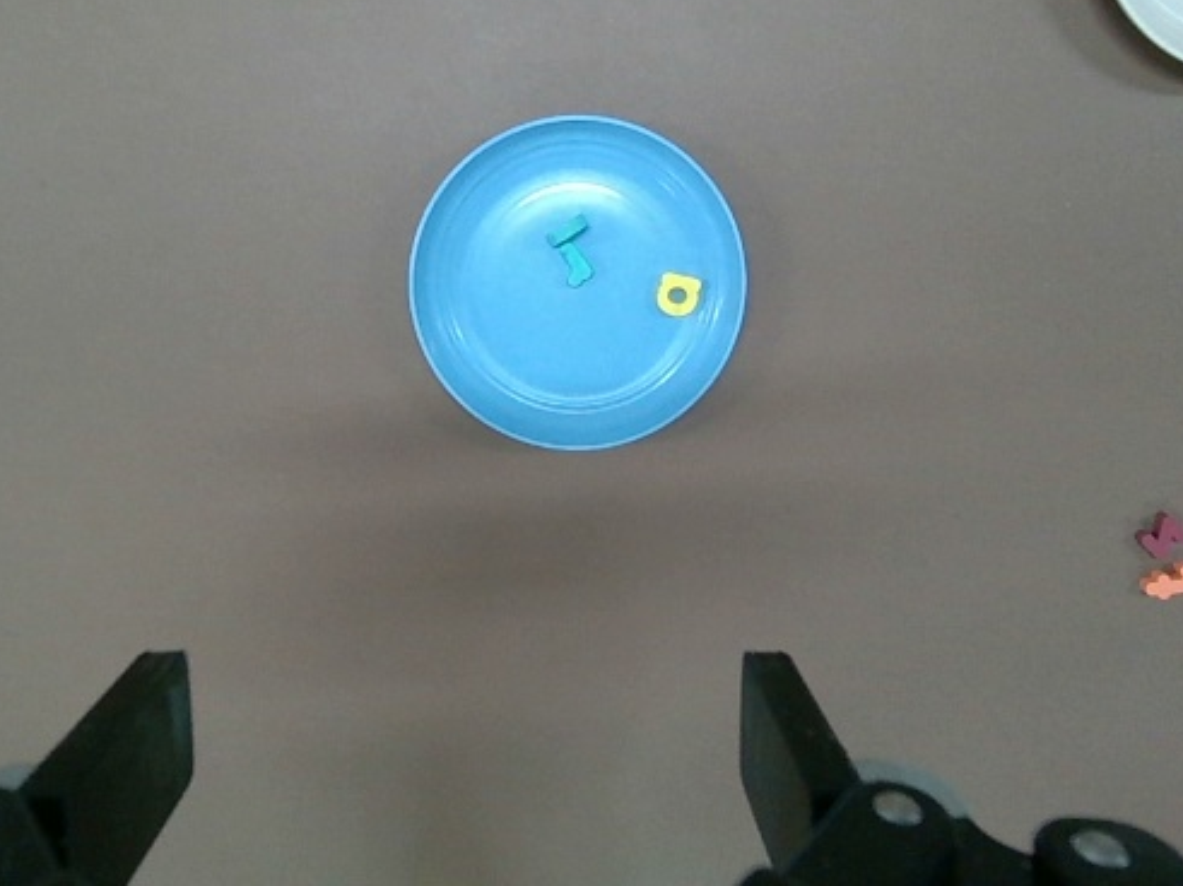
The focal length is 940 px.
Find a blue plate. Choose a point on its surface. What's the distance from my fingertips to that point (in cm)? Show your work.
Where the fingertips would meet: pixel (469, 671), depth: about 16.4 cm
Blue plate: pixel (495, 381), depth: about 57.2 cm
Ahead = object depth - fingertip depth = 57.2 - 16.4 = 40.8 cm
Right of the fingertips: about -1.0 cm
Down from the fingertips: about -2.4 cm
Total distance = sqrt(ahead^2 + right^2 + down^2) = sqrt(40.8^2 + (-1.0)^2 + (-2.4)^2) = 40.9 cm
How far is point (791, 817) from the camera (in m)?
0.12
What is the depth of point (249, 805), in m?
0.63
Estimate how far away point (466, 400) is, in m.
0.56
